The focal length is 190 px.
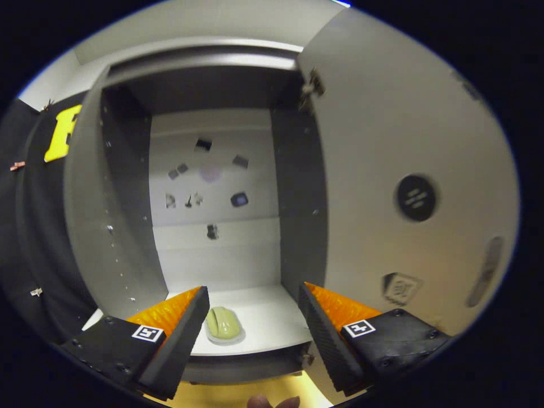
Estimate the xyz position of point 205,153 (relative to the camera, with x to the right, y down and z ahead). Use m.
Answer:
(-0.182, -0.166, 0.482)

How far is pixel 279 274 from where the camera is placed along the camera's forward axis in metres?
0.539

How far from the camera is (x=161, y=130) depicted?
433 millimetres

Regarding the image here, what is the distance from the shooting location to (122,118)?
24.3cm

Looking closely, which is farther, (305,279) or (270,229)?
(270,229)

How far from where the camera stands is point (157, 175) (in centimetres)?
44.1

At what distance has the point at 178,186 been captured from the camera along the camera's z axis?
0.461 m

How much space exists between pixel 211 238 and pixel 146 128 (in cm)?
40.8

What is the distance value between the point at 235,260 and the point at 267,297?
15.5cm

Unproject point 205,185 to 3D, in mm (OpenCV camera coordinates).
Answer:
(-181, -59, 484)

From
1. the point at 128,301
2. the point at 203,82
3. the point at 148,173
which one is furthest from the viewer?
the point at 148,173

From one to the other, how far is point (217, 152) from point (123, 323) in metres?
0.506

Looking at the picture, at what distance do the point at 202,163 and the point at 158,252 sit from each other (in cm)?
31.7

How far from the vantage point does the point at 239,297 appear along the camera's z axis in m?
0.460

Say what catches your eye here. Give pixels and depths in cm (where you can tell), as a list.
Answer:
- cabinet shelf (271, 320): 34.9 cm
- open door (395, 141)

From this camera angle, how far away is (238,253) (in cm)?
50.4

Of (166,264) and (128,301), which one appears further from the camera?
(166,264)

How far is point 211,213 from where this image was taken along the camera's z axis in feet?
1.601
